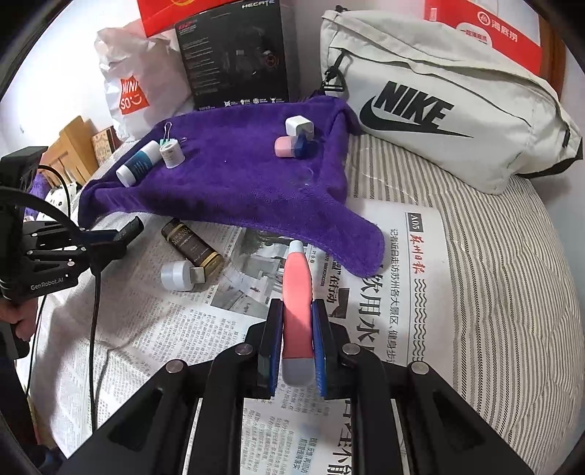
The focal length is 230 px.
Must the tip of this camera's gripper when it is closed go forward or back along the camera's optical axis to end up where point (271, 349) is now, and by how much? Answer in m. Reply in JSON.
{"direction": "back", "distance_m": 0.055}

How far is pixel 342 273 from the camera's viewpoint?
0.16 meters

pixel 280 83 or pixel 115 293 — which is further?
pixel 280 83

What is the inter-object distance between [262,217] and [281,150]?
0.10 m

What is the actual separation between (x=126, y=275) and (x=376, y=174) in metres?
0.28

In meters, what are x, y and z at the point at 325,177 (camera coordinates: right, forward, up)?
(0.022, 0.169, 0.056)

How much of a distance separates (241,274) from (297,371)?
0.10 metres

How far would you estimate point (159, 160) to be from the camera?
0.916 ft

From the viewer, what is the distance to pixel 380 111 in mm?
227

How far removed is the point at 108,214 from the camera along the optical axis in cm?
23.4

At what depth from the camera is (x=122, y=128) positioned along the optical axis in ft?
1.16

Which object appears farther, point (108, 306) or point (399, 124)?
point (399, 124)

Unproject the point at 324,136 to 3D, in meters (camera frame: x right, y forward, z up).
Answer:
(0.036, 0.263, 0.144)

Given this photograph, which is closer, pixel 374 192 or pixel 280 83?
pixel 374 192

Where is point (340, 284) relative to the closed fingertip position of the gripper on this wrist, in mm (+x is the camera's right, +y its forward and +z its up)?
(29, 26, 11)

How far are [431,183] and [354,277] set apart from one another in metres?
0.16

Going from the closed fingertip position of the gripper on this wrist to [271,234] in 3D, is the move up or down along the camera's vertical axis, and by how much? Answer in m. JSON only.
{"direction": "up", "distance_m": 0.048}

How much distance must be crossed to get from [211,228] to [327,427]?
0.18 meters

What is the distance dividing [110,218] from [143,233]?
0.317 ft

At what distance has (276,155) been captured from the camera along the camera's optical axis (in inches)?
9.49

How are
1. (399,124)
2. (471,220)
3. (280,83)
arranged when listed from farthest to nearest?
(280,83)
(399,124)
(471,220)

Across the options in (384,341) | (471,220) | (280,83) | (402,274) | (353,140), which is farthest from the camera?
(280,83)

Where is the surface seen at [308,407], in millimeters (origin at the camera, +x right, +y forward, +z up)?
(6, 103, -90)

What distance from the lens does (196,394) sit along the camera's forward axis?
2.37 inches

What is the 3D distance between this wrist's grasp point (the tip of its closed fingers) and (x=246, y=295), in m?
0.05

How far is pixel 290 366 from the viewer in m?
0.09

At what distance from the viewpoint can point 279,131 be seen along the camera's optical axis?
0.29m
